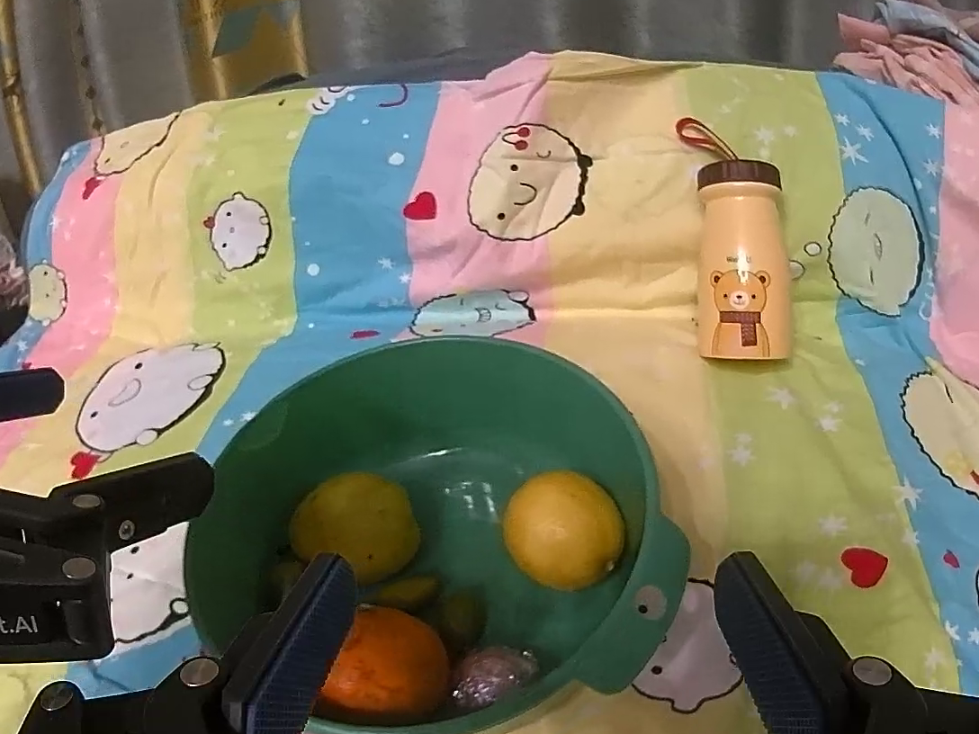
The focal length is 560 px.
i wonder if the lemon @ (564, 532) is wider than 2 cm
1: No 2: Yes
2
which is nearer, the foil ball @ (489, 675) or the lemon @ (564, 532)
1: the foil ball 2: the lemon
1
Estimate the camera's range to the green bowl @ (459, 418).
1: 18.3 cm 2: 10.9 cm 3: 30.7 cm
3
